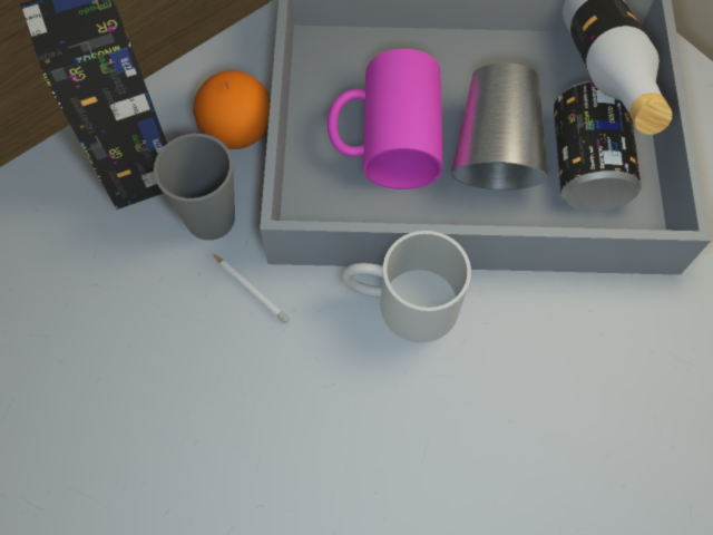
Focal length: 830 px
1. How long would a straight line from the mug at column 419, row 282 to the pen at column 252, row 289 be?
159 mm
2. Check whether the distance from the camera to the cup at column 198, row 177 is below 1900 mm.
yes
3. Estimate how far from the lens the mug at column 419, row 282 is.
795 mm
4. Less than 1900 mm from the camera: is that where the pen at column 252, row 289 is?
yes
5. How far away does pixel column 286, row 454 sit from the point where this was shot?
731 mm
6. Depth reading at pixel column 128, row 133?
733 mm
